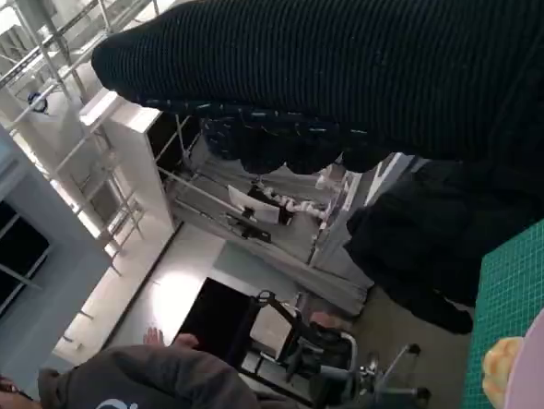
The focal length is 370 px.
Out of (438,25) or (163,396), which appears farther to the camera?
(163,396)

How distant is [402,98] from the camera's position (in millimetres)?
76

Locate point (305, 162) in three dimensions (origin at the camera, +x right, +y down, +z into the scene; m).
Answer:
(0.012, -0.015, 0.134)

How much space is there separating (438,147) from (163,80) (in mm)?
65

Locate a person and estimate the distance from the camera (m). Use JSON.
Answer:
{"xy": [125, 395], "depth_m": 0.661}

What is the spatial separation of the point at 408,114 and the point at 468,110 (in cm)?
1.1

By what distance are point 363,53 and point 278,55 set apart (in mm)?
18

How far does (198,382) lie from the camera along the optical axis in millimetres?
658

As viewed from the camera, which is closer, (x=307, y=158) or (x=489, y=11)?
(x=489, y=11)

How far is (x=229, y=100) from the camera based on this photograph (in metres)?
0.09

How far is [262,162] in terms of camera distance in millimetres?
129

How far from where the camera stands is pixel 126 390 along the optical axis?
0.67m

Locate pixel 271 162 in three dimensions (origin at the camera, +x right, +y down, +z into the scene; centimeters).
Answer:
(0.0, -1.5, 13.0)

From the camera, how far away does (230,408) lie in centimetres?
63.6

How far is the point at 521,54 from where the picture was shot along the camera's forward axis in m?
0.07

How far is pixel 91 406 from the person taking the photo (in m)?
0.65

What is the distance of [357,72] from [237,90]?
0.03 meters

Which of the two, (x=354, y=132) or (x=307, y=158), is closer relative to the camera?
(x=354, y=132)
